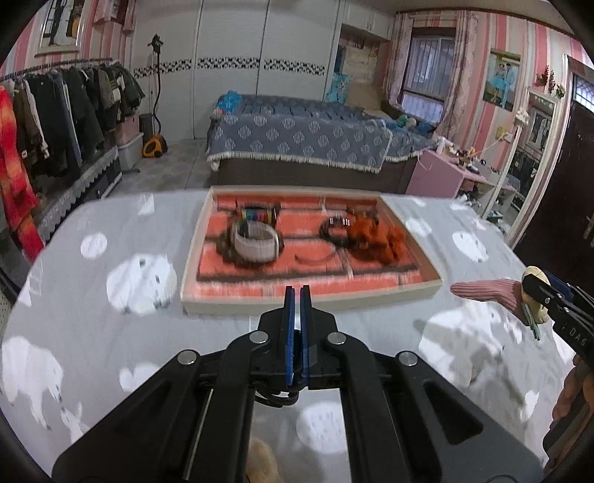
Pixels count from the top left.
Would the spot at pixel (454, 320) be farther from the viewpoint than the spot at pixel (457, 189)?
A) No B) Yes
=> A
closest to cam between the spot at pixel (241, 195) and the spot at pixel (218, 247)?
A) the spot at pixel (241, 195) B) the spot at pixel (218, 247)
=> B
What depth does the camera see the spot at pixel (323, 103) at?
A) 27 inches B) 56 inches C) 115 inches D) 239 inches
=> C
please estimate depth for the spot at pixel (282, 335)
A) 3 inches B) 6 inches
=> A
